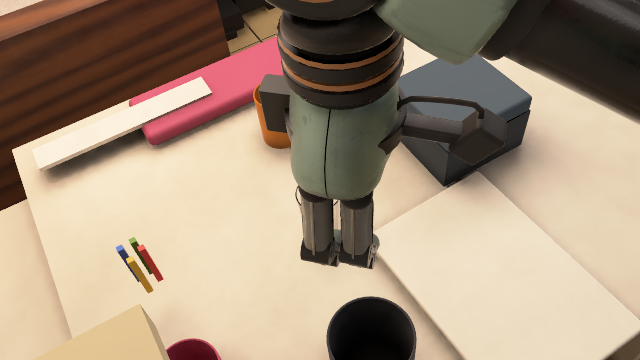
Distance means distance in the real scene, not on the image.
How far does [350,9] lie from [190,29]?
1.087 m

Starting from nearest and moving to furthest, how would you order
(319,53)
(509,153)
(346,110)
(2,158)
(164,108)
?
(319,53)
(346,110)
(509,153)
(164,108)
(2,158)

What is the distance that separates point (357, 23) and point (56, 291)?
867mm

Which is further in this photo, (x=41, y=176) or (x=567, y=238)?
(x=41, y=176)

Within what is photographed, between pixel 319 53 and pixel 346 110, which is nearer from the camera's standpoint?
pixel 319 53

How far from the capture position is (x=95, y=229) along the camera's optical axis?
931 mm

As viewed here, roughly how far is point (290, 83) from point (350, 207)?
7.8cm

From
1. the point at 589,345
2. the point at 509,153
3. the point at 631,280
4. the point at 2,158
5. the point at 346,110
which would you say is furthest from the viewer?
the point at 2,158

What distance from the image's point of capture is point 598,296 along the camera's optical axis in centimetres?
77.4

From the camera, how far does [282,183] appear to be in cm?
95.7

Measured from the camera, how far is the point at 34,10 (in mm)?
1099

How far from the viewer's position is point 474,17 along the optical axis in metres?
0.205

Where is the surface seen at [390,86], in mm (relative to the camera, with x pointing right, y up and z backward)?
(33, 44, -273)

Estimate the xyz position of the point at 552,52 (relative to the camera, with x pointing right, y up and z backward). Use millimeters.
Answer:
(89, 49, -221)

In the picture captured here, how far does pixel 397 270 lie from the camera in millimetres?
823

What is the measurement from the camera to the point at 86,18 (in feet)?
3.617

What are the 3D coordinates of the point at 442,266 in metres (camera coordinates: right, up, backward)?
(0.173, -0.122, -0.821)

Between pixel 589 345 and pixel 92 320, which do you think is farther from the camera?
pixel 92 320

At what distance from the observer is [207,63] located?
131.8 cm

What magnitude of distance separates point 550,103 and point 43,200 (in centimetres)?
88.7

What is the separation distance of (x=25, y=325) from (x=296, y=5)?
0.864m

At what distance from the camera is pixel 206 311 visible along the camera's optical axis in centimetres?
82.5

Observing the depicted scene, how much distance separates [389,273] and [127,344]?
469 millimetres
